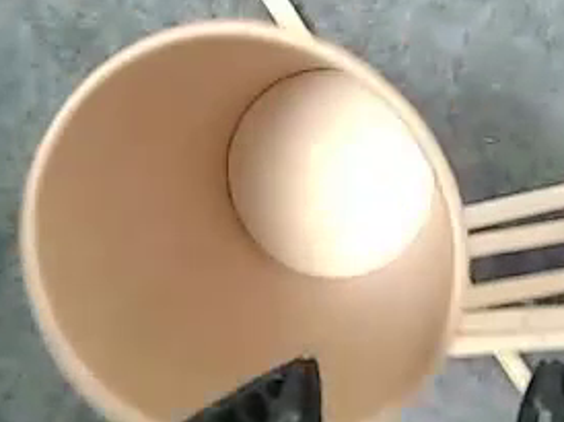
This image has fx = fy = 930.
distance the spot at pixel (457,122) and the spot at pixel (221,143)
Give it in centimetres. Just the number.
6

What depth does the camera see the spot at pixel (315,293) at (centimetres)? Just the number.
24

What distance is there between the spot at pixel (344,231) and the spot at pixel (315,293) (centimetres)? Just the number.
2

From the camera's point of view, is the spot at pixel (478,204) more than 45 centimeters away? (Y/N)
N

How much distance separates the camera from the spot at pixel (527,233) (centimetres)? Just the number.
24

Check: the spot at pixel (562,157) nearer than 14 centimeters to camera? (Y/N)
N

